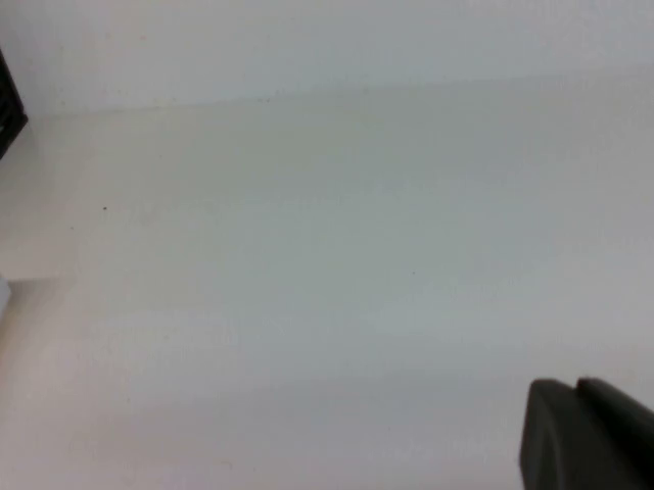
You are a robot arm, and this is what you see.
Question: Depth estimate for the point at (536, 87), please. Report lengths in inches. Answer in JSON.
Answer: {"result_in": 22.7}

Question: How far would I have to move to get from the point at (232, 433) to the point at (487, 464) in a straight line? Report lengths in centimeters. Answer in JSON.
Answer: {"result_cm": 11.9}

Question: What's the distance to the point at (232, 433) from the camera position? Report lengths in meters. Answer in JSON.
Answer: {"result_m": 0.298}

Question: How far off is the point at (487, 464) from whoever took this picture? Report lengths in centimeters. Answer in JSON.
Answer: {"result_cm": 27.6}

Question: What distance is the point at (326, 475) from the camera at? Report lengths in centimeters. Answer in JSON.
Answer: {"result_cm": 27.7}

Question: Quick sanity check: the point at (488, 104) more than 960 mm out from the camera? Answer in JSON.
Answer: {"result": false}

